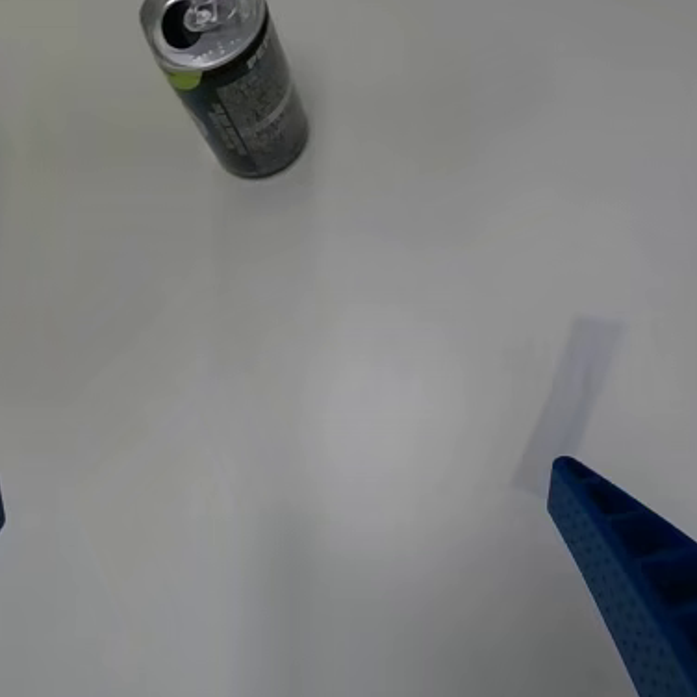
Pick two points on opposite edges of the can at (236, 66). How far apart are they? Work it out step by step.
Physical size ~ 4.7 cm
Edge pixels: (177, 90), (281, 49)
Size in the image = sqrt((281 - 177)**2 + (90 - 49)**2) = 112 px
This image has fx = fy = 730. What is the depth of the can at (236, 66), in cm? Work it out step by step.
Distance = focal length * physical size / size in the image = 730 * 4.7 / 112 = 30.6 cm
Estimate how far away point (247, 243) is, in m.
0.374
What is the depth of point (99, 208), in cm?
39.9
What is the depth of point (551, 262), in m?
0.340
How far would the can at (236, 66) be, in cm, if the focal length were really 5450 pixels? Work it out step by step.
Distance = focal length * physical size / size in the image = 5450 * 4.7 / 112 = 228.7 cm
